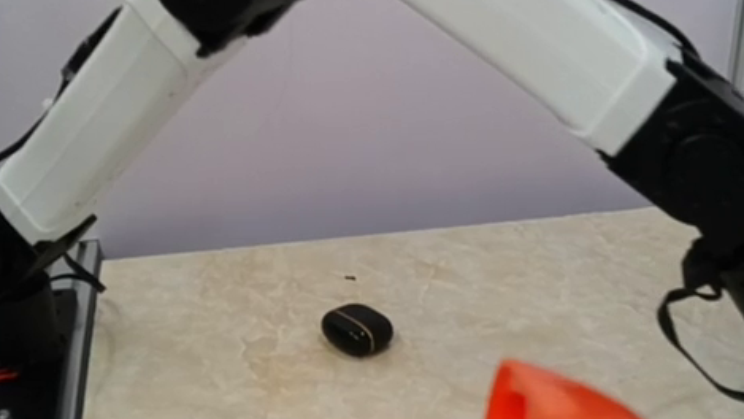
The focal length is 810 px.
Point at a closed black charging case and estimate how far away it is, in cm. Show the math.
Pixel: (357, 329)
Opposite edges: (326, 315), (388, 346)
Apparent size = √((388 − 326)² + (346 − 315)²) = 69 px
Actual size ≈ 5.4 cm
Depth = focal length × actual size ÷ apparent size = 810 × 5.4 ÷ 69 = 63.4 cm
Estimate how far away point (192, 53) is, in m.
0.41
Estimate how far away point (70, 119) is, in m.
0.46
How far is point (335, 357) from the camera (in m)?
0.60
